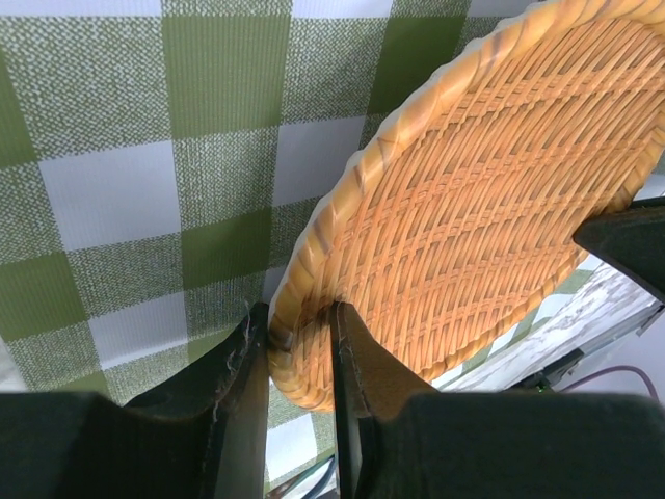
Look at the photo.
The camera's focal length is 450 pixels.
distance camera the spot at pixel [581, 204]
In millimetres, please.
190 mm.
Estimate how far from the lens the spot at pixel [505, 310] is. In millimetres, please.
215 mm.
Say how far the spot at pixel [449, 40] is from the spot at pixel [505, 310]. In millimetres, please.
140 mm.
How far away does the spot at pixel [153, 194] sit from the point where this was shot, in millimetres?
100 mm.
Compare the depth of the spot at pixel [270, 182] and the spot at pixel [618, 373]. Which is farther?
The spot at pixel [618, 373].
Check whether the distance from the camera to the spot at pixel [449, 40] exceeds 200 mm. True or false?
False.
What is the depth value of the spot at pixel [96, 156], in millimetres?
87 mm.
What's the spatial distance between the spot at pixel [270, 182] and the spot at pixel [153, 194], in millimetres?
29 mm.
